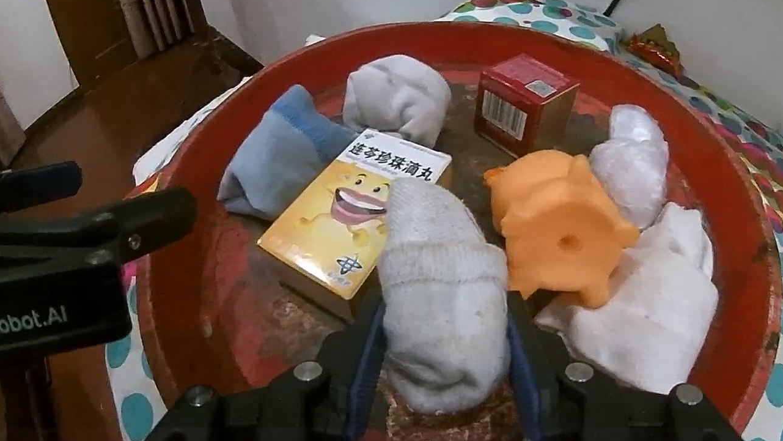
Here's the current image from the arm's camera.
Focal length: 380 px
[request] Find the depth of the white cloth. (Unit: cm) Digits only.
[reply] 11.5
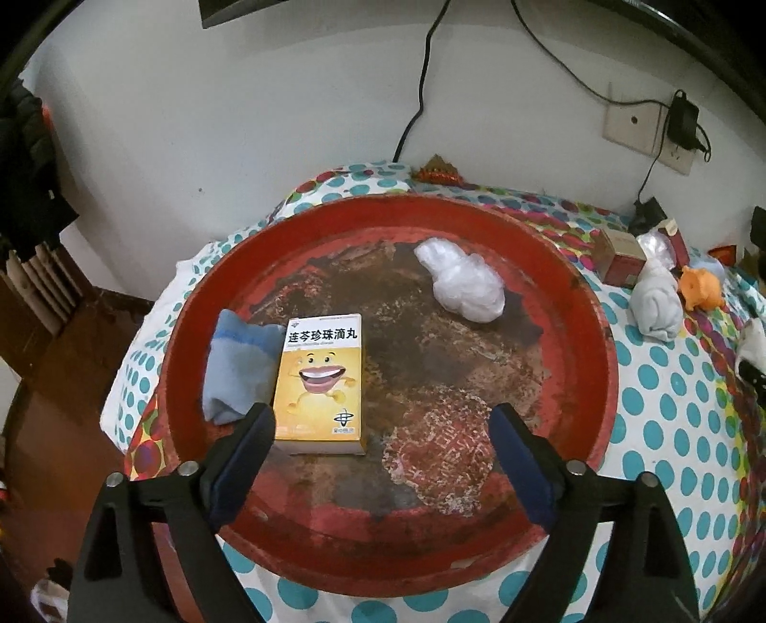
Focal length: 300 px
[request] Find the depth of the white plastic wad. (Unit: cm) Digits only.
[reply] 20.0
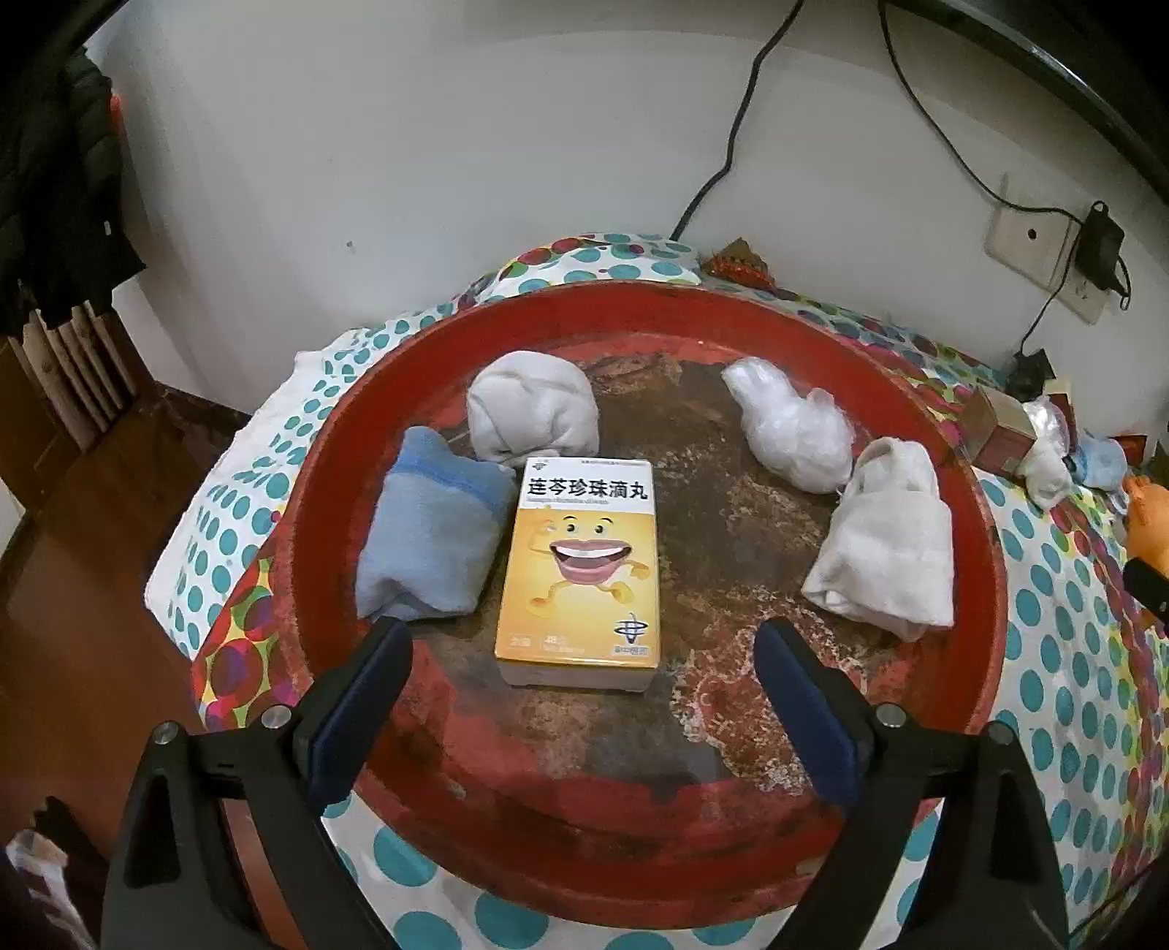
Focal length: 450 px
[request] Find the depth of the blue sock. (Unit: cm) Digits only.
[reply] 14.9
